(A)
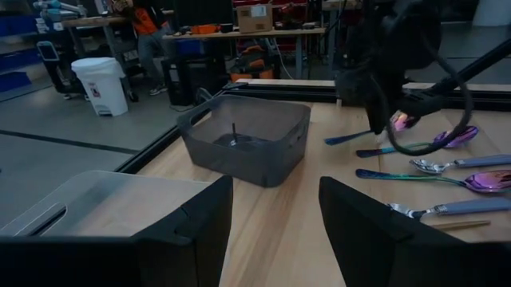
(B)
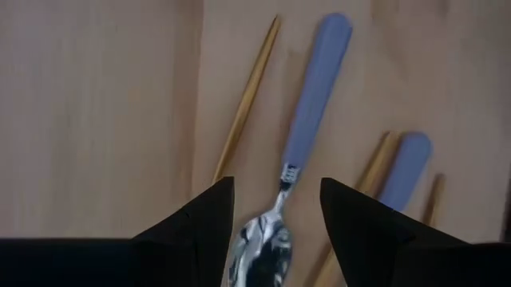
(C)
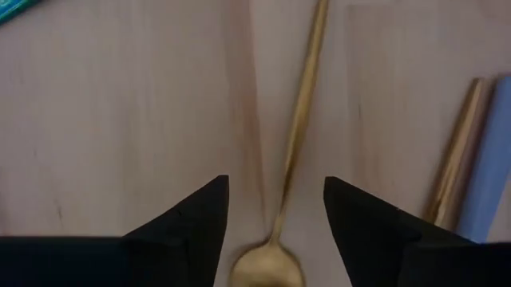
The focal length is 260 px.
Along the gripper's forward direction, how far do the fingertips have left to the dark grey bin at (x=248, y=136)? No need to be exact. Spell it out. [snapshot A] sixteen inches
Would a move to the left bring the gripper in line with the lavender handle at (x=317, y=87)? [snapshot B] no
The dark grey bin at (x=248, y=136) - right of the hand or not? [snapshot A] no
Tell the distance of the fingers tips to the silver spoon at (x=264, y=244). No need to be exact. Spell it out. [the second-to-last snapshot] two inches
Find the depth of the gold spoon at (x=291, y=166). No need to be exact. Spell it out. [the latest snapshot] five inches
